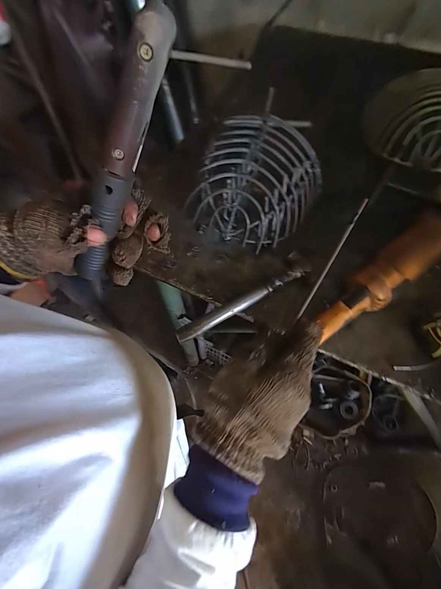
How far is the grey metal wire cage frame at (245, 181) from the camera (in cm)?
47.3
